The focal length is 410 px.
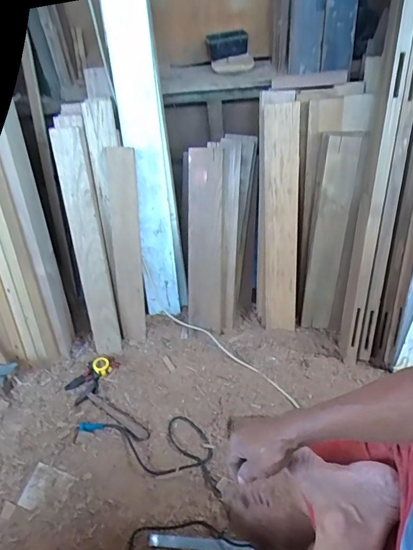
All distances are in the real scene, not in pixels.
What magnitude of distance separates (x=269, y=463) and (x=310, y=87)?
1.18m

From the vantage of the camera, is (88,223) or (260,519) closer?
(260,519)

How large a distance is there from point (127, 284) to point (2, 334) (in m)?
0.46

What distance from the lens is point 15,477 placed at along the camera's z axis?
1239 mm

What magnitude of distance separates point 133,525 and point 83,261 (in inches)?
31.86

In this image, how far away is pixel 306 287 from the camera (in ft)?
4.83

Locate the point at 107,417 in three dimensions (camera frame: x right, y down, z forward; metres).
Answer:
(-0.316, 0.454, 1.312)

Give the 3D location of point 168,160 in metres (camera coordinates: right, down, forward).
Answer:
(-0.126, -0.382, 1.368)

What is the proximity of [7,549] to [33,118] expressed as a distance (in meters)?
1.33

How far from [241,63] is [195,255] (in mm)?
643

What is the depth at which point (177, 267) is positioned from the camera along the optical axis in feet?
5.04

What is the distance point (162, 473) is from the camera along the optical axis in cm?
121.1

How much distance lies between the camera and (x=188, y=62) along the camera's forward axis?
1.36m

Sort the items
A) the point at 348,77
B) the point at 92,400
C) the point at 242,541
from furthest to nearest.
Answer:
1. the point at 92,400
2. the point at 348,77
3. the point at 242,541

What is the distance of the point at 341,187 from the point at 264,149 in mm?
264

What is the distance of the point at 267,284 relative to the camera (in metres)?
1.45

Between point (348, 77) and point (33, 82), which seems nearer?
point (348, 77)

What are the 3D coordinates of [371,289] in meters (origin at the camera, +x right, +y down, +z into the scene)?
(0.507, 0.045, 1.269)

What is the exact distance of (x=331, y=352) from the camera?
1.44m

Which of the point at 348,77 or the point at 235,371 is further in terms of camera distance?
the point at 235,371

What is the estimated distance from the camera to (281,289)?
142.1cm

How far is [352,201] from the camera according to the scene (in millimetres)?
1276

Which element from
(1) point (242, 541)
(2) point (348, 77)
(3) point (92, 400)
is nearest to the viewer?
(1) point (242, 541)
